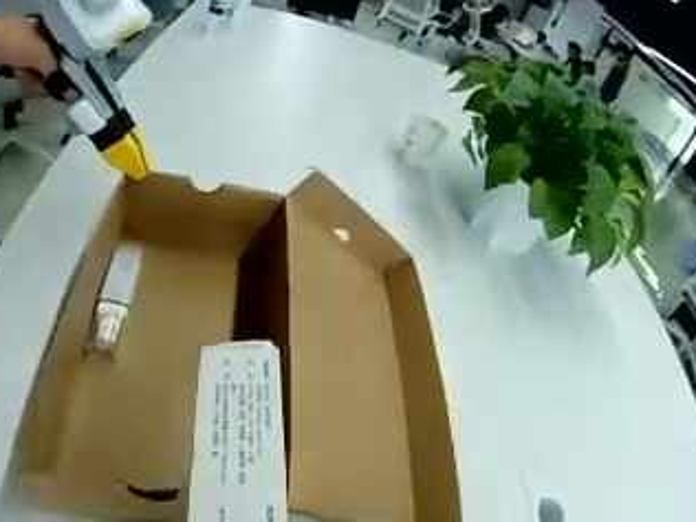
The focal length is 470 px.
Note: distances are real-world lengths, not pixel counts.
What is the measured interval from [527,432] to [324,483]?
308 millimetres

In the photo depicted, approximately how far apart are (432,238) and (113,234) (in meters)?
0.436

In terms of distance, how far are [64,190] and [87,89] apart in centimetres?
19.2

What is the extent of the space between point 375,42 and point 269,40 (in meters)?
0.573

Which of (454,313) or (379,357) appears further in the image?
(454,313)

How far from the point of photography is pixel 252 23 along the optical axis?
124.4 centimetres

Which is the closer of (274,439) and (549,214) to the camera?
(274,439)

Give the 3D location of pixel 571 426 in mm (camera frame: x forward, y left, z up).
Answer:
(516, -292, -187)

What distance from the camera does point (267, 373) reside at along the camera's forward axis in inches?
5.63

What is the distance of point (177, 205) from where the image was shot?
1.378 ft

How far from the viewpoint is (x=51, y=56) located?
0.298m

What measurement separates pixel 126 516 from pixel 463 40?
236.20 inches

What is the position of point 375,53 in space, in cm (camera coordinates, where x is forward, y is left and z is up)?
(141.8, -11.9, 67.3)

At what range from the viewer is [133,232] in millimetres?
429

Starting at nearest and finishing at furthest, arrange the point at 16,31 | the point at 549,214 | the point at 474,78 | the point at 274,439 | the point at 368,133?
the point at 274,439 < the point at 16,31 < the point at 549,214 < the point at 474,78 < the point at 368,133

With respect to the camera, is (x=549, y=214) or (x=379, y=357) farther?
(x=549, y=214)

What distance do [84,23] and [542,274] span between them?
0.725 metres

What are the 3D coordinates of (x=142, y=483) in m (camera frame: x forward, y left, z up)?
(0.275, 0.140, -0.154)

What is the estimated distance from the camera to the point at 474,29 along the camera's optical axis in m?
5.225

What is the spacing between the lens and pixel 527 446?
45.9 cm

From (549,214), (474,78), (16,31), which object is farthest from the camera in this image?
(474,78)

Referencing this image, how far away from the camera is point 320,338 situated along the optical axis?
1.134 feet

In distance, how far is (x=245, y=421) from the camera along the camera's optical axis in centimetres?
12.8
